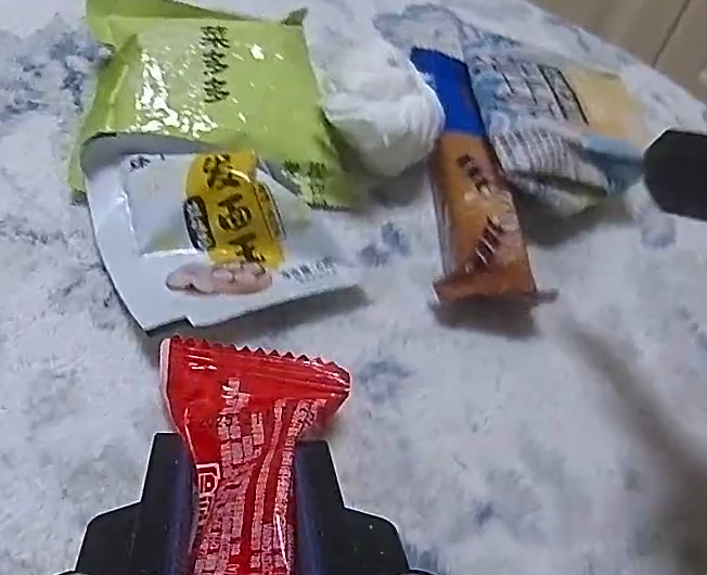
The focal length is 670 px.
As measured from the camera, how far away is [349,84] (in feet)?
0.707

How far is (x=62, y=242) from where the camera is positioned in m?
0.176

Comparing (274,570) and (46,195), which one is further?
(46,195)

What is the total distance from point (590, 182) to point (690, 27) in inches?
25.88

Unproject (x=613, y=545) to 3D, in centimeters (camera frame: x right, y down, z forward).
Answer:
(6.9, 6.4, 16.2)

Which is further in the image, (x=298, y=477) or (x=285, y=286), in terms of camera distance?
(x=285, y=286)

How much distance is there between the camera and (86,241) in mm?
179

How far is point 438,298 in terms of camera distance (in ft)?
0.660

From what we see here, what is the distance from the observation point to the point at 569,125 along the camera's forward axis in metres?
0.235

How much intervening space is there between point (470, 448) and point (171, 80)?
143mm

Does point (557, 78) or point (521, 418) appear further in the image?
point (557, 78)

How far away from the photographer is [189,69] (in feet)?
0.704

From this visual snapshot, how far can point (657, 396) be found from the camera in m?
0.201

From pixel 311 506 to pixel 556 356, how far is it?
0.117 meters

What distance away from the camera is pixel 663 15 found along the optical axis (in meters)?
0.730

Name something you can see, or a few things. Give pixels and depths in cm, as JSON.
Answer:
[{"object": "brown bar wrapper", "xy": [479, 227], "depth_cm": 20.2}, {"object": "crumpled white tissue", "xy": [382, 113], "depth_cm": 21.3}, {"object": "blue-and-cream bag", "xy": [550, 124], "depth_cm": 23.2}, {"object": "red snack wrapper", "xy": [252, 390], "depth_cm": 14.3}, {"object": "white-and-yellow sachet", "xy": [225, 227], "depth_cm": 18.8}, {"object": "green packet", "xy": [203, 86], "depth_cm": 21.2}]

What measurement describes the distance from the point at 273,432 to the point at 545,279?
4.71 inches

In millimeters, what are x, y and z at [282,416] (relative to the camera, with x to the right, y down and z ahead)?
(-14, 26, 139)
